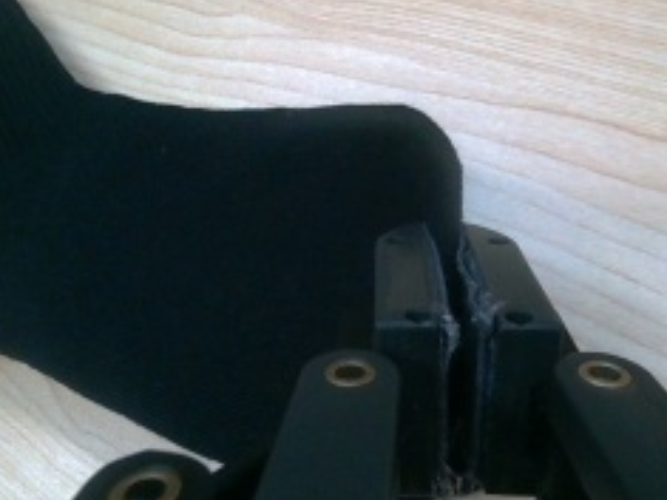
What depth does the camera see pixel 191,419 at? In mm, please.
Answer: 164 millimetres
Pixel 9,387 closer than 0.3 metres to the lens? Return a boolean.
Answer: true
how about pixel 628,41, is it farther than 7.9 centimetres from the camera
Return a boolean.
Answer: true
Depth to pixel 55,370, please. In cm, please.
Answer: 18.1 centimetres
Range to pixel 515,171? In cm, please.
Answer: 17.1 centimetres
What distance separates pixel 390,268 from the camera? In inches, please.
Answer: 3.6 inches
